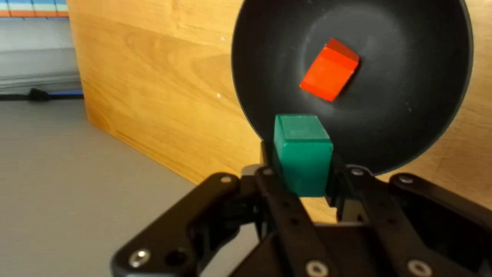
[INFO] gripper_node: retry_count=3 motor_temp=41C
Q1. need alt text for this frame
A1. Wrist-camera view of a black gripper holding a green block above a black bowl with an orange-red block inside.

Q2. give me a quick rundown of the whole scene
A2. A black gripper is holding a green block over a round black bowl on a light wooden surface. An orange-red block is already lying in the bowl. To the left there's a plain grey area with a dark cable near the table edge.

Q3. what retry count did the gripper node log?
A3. It logged a retry count of 3.

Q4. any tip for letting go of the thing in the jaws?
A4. Lower it well into the bowl before opening the jaws, and keep it clear of the block already in there so it doesn't bounce or knock it.

Q5. will need to grip the orange block at (329, 73), how wide is it
Use centimeters. Leave out the unit.
A5. 4.9

